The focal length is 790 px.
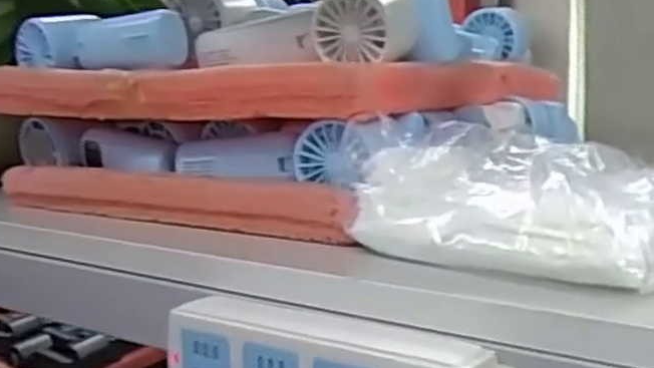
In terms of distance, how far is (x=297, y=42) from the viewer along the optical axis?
20.37 inches

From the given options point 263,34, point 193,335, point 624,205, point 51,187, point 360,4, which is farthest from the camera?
point 51,187

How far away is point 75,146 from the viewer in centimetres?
61.7

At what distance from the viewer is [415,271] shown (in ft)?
1.26

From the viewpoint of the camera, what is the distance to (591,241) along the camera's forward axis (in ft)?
1.08

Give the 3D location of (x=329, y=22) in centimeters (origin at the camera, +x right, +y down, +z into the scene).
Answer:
(0.2, -10.2, 49.2)

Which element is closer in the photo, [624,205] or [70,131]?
[624,205]

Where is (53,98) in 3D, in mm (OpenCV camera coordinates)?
(-198, -62, 581)

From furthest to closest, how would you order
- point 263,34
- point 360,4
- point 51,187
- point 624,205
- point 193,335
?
point 51,187 → point 263,34 → point 360,4 → point 193,335 → point 624,205

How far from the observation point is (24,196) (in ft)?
2.06

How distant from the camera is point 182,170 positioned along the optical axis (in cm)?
54.4

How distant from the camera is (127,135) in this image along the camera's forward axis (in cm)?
60.3

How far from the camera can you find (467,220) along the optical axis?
1.257 ft

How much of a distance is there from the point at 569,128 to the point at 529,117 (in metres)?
0.08

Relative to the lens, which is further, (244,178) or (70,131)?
(70,131)

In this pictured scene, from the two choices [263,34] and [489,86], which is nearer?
[263,34]

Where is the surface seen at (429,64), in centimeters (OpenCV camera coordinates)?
(6.9, -8.0, 52.3)

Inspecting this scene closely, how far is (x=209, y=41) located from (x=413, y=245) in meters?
0.25

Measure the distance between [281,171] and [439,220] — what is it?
13.5 centimetres

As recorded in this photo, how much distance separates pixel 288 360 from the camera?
36.8 centimetres

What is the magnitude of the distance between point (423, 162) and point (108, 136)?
28.3 cm

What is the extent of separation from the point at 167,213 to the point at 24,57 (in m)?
0.20

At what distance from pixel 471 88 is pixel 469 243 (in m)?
0.26
